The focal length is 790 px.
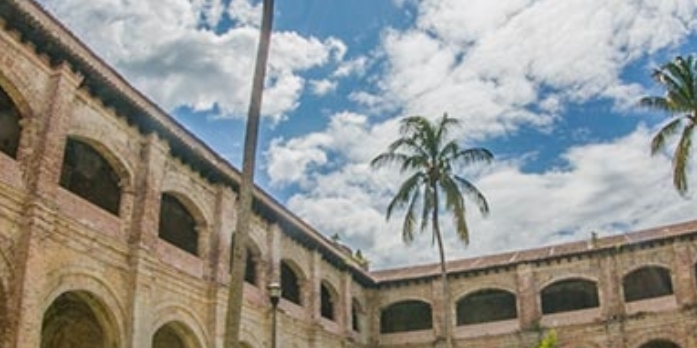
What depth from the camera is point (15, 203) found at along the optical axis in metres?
15.3

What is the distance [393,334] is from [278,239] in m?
10.7

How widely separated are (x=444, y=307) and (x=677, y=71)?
1228 centimetres

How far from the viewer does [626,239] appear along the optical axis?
106 ft

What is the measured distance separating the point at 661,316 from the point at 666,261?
7.34 feet

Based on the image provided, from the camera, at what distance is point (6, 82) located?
1536 centimetres

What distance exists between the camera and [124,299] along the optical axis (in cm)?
1831

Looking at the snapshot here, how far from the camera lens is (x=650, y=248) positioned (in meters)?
31.8

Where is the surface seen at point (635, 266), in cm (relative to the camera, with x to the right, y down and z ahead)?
(1184, 383, 3183)

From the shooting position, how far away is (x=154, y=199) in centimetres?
1936

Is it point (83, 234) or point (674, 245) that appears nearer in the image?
point (83, 234)

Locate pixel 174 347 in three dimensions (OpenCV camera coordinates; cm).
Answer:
(-494, 497, 2319)

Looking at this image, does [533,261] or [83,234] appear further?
[533,261]

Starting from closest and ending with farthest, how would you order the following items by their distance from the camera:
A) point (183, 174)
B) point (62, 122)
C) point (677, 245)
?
point (62, 122), point (183, 174), point (677, 245)

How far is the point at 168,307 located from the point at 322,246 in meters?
10.2

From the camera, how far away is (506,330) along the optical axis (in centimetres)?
3307

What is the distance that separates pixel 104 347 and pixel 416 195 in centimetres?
1297

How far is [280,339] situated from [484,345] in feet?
36.8

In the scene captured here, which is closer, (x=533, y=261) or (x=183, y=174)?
(x=183, y=174)

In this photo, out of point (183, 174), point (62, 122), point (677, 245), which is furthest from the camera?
point (677, 245)

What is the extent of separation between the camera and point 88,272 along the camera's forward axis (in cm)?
1709

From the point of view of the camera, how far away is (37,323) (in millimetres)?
15114

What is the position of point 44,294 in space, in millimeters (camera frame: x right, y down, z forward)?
(-5800, 2318, 15757)
